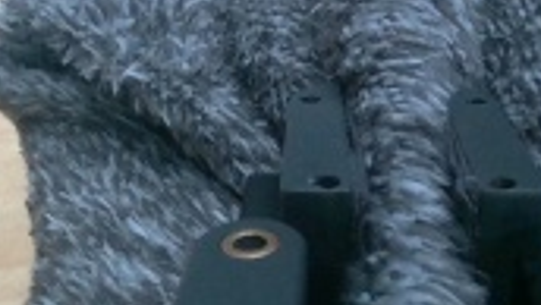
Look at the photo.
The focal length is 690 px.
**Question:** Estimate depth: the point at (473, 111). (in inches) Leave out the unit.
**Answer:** 3.9

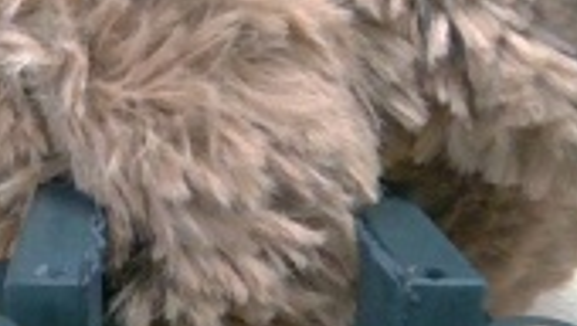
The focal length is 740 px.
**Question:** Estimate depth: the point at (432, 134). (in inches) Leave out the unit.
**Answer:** 3.7

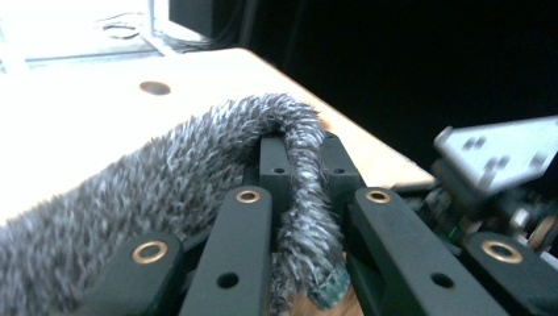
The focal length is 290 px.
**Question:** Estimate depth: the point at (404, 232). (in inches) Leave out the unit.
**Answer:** 2.4

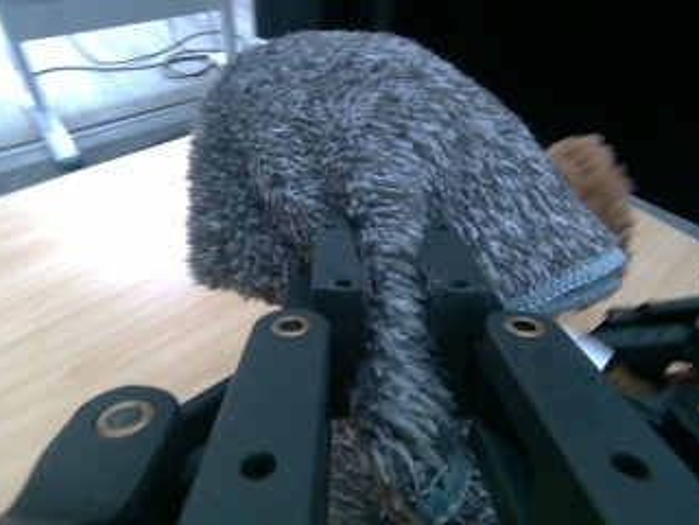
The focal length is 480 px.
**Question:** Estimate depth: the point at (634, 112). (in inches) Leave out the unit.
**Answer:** 41.5

